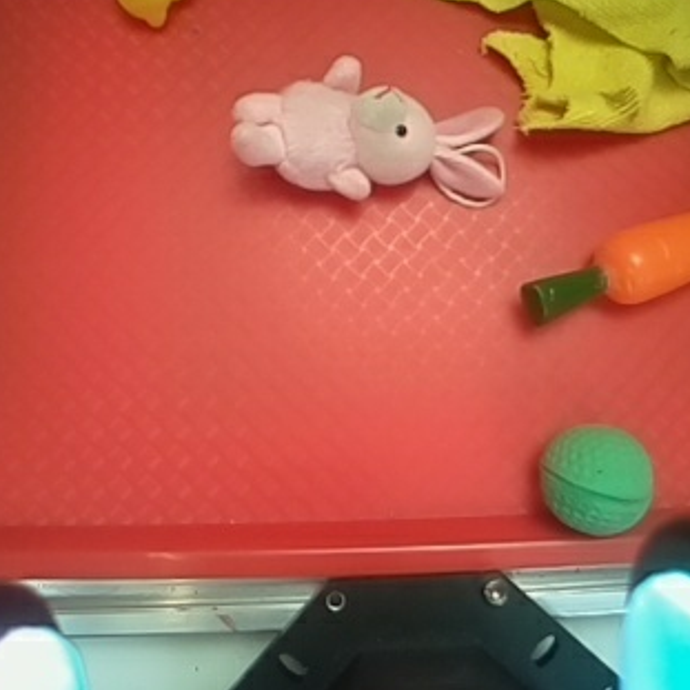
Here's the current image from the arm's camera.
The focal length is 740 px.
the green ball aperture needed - 1.6 in
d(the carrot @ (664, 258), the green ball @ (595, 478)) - 3.6 in
